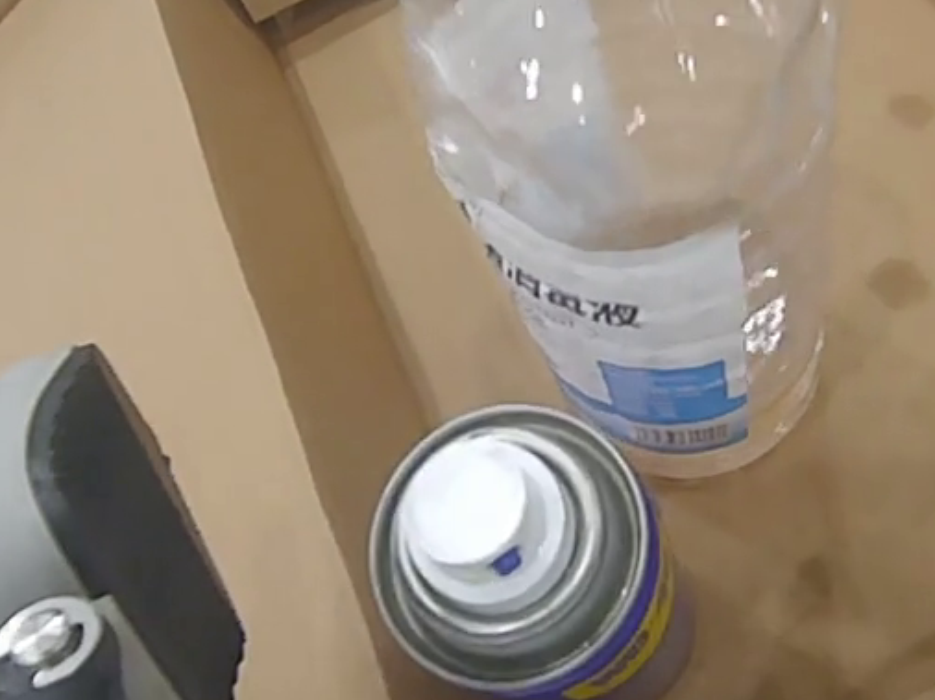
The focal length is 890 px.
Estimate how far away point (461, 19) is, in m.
0.110
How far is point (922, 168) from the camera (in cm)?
24.7
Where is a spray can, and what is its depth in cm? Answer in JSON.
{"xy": [531, 575], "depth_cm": 11.8}
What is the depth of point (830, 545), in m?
0.212
